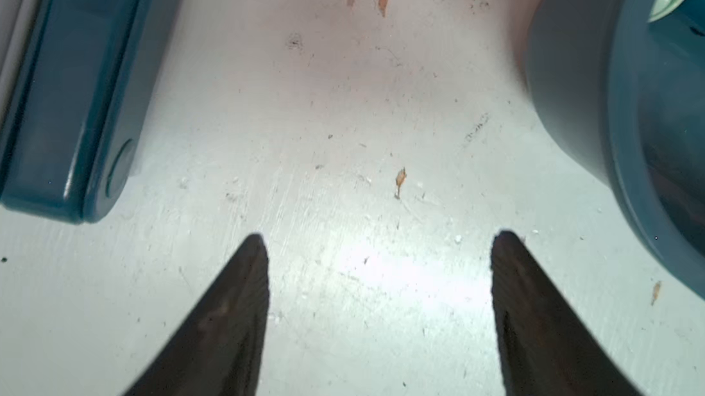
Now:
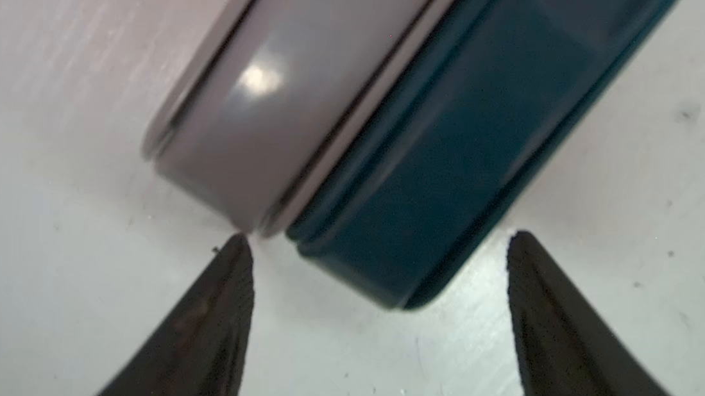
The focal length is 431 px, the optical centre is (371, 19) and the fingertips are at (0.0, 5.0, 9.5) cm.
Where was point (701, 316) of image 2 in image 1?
[373, 172]
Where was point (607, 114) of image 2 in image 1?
[242, 59]
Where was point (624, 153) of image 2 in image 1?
[266, 81]
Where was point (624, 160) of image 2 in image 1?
[268, 85]
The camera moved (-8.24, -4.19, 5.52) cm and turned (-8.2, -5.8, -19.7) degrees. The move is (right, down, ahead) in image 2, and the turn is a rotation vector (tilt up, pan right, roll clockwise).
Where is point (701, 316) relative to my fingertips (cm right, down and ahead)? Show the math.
In image 1: (373, 172)
Lens distortion: small
With the camera's turn undone = (373, 172) rotated by (8.2, 5.8, 19.7) degrees = (376, 106)
Parallax in x = 376 - 701 = -325 px
Pixels from centre = 376 - 371 = 5 px
Depth = (focal length · move right - pixels from centre · move ahead) / parallax = (431 · (-8.24) - 5 · 5.52) / (-325) = (-3551.44 - 27.6) / (-325) = -3579.04 / (-325) = 11.0 cm
Right of the camera ≈ 8.5 cm
Down from the camera ≈ 7.1 cm
From the fingertips = (right, down, depth) - fingertips = (8.5, 7.1, 11.0) - (0.0, 5.0, 9.5) = (8.5, 2.1, 1.5) cm
If I closed now, would that point be between the fingertips? no
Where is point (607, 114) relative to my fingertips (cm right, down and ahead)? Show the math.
In image 1: (242, 59)
Lens distortion: small
With the camera's turn undone = (242, 59) rotated by (8.2, 5.8, 19.7) degrees = (292, -39)
Parallax in x = 292 - 607 = -315 px
Pixels from centre = 292 - 371 = -79 px
Depth = (focal length · move right - pixels from centre · move ahead) / parallax = (431 · (-8.24) - (-79) · 5.52) / (-315) = (-3551.44 - (-436.08)) / (-315) = -3115.36 / (-315) = 9.9 cm
Right of the camera ≈ 5.4 cm
Down from the camera ≈ 2.0 cm
From the fingertips = (right, down, depth) - fingertips = (5.4, 2.0, 9.9) - (0.0, 5.0, 9.5) = (5.4, -3.0, 0.4) cm
If I closed now, would that point be between the fingertips? no
